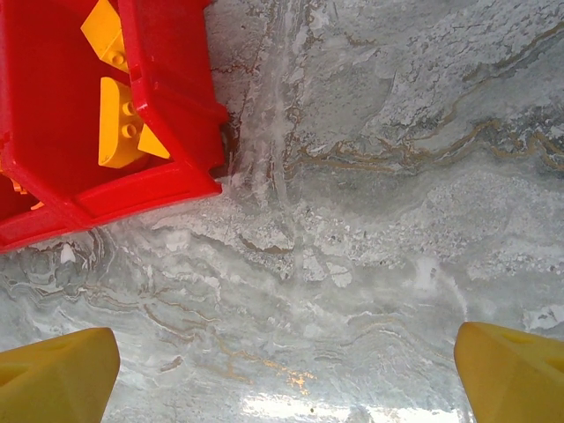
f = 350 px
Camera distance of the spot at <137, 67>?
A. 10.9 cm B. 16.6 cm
B

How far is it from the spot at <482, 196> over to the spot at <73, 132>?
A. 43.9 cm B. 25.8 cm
B

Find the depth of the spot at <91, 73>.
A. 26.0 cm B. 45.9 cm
A

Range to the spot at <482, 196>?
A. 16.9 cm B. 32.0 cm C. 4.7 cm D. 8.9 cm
A

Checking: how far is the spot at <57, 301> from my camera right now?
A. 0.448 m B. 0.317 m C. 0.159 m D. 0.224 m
B

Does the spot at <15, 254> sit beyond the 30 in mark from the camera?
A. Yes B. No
B

